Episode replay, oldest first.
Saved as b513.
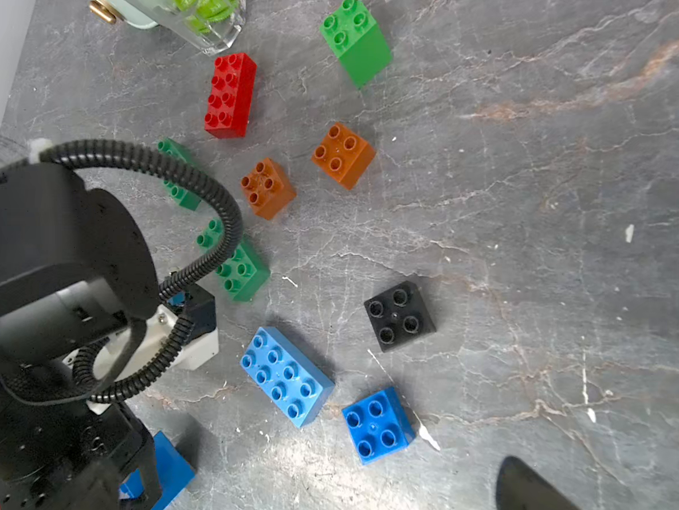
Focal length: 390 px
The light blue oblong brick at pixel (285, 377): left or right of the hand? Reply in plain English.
The answer is left.

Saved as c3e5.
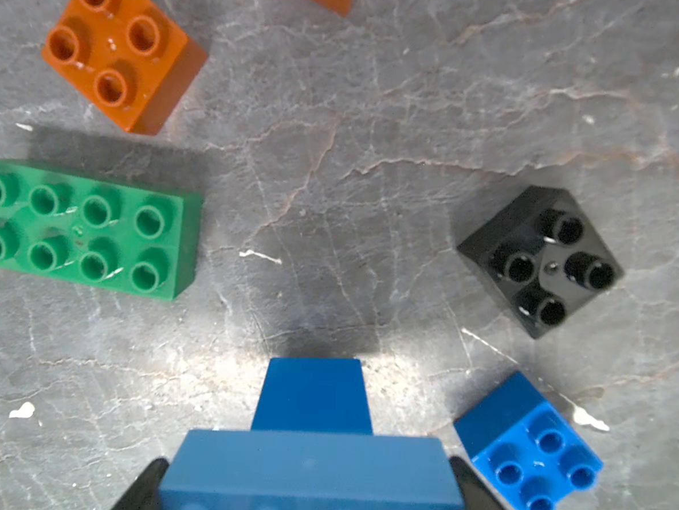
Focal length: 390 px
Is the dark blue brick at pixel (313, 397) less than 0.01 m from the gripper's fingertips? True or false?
false

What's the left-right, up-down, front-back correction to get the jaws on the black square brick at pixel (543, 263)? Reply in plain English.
The move is 0.070 m to the right, 0.035 m up and 0.040 m forward.

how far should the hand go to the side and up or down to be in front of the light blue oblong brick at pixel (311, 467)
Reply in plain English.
About 0.000 m to the right and 0.013 m up.

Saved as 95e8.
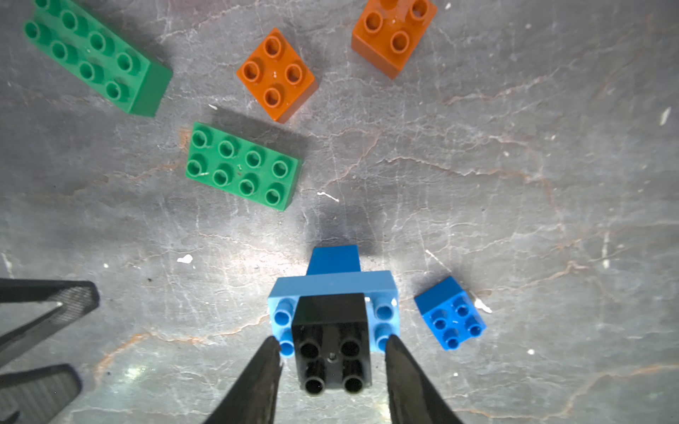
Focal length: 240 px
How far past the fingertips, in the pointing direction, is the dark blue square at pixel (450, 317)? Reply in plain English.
0.049 m from the fingertips.

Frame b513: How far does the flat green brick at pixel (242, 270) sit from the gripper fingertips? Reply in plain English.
Around 0.213 m, I'd say.

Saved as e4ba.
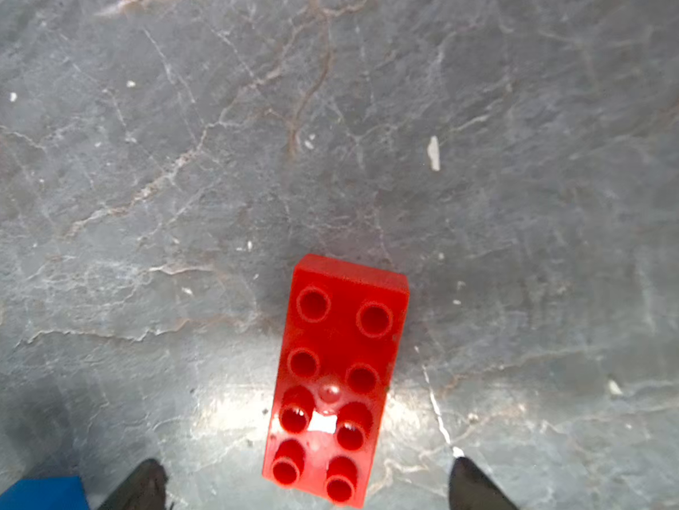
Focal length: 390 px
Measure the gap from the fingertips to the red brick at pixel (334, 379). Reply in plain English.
The fingertips are 0.023 m from the red brick at pixel (334, 379).

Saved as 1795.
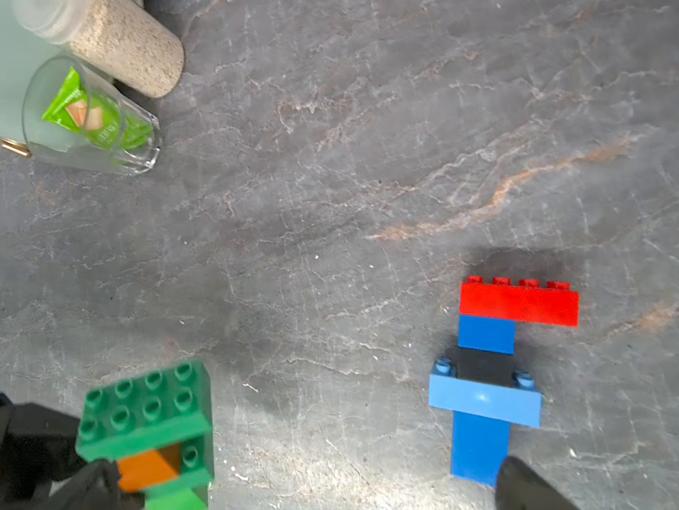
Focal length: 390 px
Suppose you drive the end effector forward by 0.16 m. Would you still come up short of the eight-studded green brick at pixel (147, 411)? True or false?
false

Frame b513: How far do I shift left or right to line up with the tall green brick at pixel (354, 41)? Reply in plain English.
That's 0.029 m to the right.

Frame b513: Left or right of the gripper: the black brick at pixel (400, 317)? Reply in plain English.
I'm going with right.

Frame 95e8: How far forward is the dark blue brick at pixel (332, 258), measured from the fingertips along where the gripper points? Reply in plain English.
0.061 m forward.

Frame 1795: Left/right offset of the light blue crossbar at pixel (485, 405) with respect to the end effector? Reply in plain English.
Around 0.109 m to the right.

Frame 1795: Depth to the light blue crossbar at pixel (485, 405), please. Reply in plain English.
The depth is 0.237 m.

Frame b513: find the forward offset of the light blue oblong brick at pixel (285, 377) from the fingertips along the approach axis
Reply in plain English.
Close to 0.137 m.

